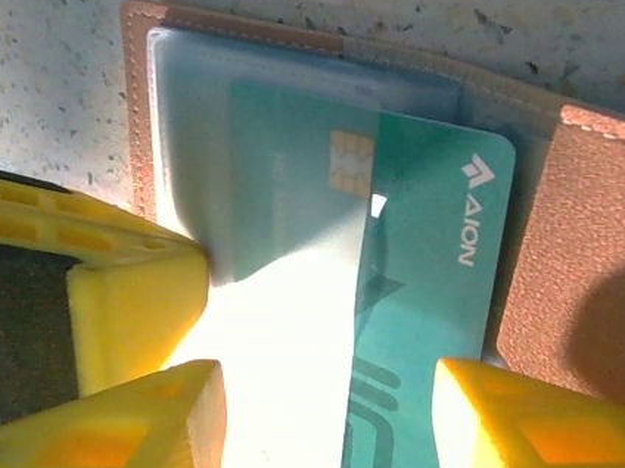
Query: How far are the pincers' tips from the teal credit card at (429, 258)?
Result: 2.7 cm
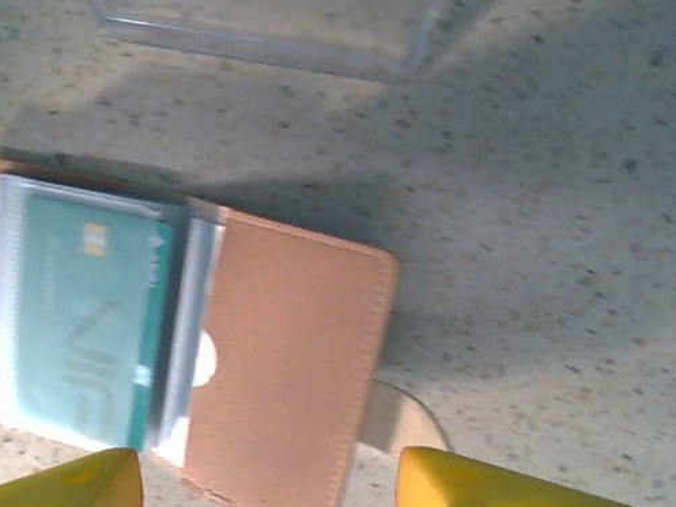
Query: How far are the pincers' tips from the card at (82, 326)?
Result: 11.5 cm
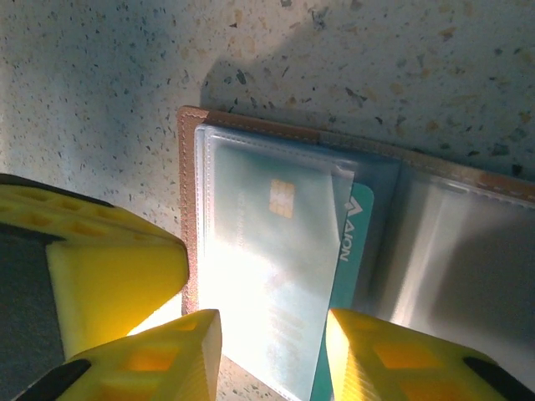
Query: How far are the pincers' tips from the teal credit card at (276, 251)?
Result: 2.4 cm
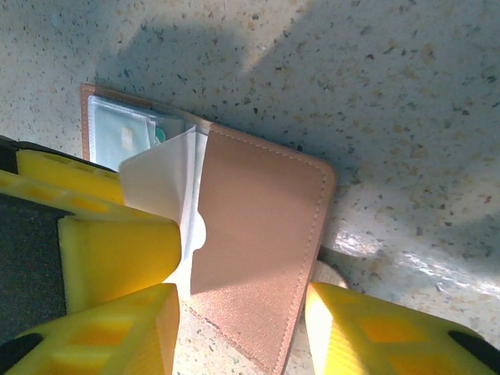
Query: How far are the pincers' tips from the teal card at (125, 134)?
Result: 10.5 cm
